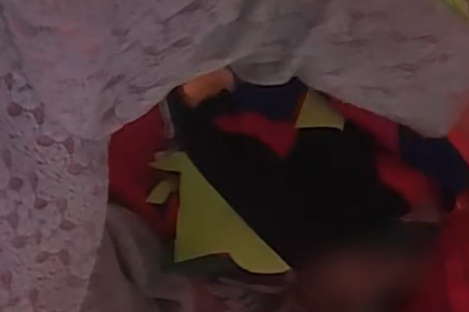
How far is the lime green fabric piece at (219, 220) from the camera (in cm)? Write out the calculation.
Edges: (157, 152), (270, 274)
Actual span ≈ 15.3 cm
Apparent span = √((270 − 157)² + (274 − 152)²) = 166 px
Focal length ≈ 610 px
Depth = focal length × actual span ÷ apparent span = 610 × 15.3 ÷ 166 = 56.2 cm
